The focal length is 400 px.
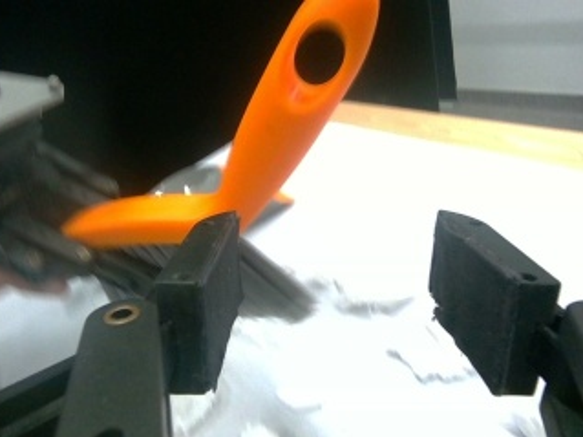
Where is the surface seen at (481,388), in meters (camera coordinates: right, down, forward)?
(0.111, 0.099, 0.227)

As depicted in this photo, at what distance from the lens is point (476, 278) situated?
0.262 ft

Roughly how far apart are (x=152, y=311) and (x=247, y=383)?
239mm

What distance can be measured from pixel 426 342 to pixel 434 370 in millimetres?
20

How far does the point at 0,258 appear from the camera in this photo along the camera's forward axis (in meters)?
0.205

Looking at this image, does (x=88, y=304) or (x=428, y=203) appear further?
(x=88, y=304)

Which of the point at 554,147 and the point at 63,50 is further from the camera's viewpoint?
the point at 63,50

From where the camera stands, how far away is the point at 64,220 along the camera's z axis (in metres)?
0.224

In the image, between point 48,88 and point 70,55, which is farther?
point 70,55

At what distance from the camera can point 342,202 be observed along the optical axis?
422 mm

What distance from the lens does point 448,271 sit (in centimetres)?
9.1

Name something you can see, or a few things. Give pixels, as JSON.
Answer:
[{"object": "dark bristles", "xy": [271, 282]}, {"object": "brush handle", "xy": [280, 117]}]

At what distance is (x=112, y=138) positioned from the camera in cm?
69.6

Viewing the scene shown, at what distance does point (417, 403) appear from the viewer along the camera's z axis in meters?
0.232

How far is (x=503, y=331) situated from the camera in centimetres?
7.2

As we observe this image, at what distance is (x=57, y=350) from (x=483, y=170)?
0.445 metres

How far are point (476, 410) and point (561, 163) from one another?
0.930 feet

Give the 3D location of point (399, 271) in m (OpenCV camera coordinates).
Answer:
(0.088, 0.043, 0.319)
